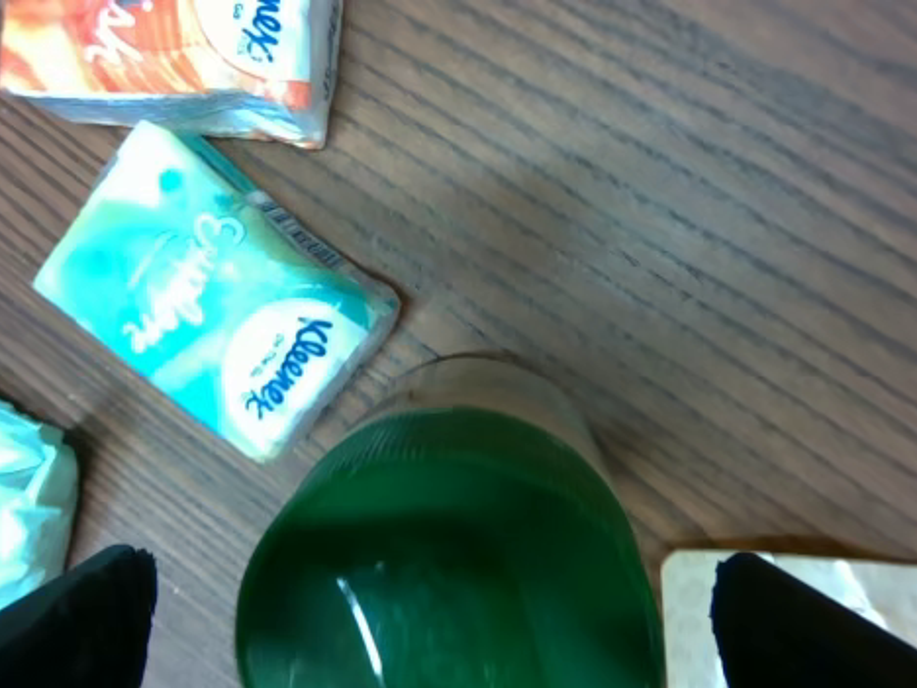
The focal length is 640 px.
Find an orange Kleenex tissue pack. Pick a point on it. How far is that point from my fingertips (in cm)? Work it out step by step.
Where the fingertips would meet: at (445, 583), depth ≈ 9.5 cm
Orange Kleenex tissue pack: at (210, 67), depth ≈ 13.9 cm
Ahead = object depth - fingertip depth = 13.9 - 9.5 = 4.4 cm
Right of the fingertips ≈ -5.2 cm
Down from the fingertips ≈ -9.7 cm
Distance = √(ahead² + right² + down²) = √(4.4² + (-5.2)² + (-9.7)²) = 11.9 cm
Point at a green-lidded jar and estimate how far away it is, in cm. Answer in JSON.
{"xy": [445, 589], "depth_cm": 8.1}
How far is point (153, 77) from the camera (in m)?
0.142
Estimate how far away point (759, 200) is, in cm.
16.0
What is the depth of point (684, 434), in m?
0.170
